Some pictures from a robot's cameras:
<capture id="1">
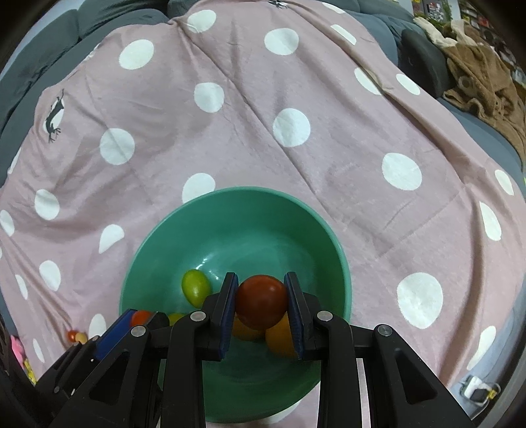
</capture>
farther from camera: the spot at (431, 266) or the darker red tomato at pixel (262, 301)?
the spot at (431, 266)
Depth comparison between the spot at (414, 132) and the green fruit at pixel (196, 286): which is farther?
the spot at (414, 132)
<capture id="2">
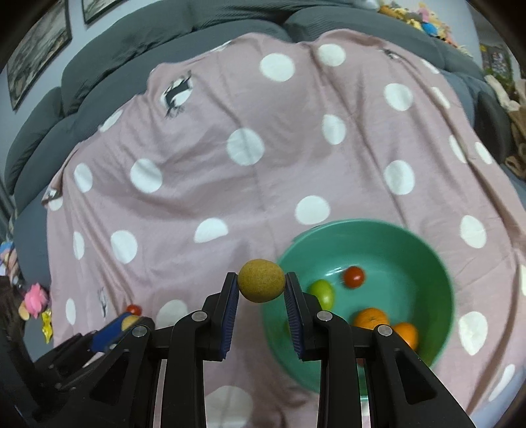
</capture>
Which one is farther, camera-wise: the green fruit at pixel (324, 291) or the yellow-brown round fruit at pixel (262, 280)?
the green fruit
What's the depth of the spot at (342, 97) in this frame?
~351 mm
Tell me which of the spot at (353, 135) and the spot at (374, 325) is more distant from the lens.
the spot at (353, 135)
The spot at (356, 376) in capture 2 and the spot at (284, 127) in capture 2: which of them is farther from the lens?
the spot at (284, 127) in capture 2
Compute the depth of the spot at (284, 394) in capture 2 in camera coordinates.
~144 mm
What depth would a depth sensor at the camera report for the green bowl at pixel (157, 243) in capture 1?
~200 mm
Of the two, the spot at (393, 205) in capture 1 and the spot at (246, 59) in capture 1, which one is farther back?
the spot at (246, 59) in capture 1
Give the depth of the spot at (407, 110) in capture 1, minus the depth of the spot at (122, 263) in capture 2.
-105 mm
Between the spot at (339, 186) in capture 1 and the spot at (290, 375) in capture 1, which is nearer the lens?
the spot at (290, 375) in capture 1
